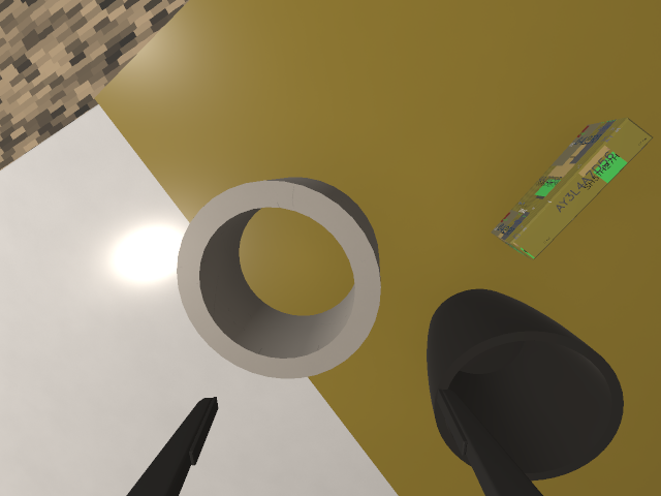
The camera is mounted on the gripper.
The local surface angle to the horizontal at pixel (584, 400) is 87 degrees.
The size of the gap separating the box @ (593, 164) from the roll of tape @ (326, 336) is 6.3 cm.
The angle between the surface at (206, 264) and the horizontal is 90 degrees.
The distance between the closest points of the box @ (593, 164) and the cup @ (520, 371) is 2.2 cm.
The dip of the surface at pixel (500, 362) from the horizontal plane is 1 degree.
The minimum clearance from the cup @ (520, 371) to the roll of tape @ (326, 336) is 3.2 cm.
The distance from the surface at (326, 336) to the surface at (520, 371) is 11.4 cm.
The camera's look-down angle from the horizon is 74 degrees.
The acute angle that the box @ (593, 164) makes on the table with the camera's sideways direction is 55 degrees.
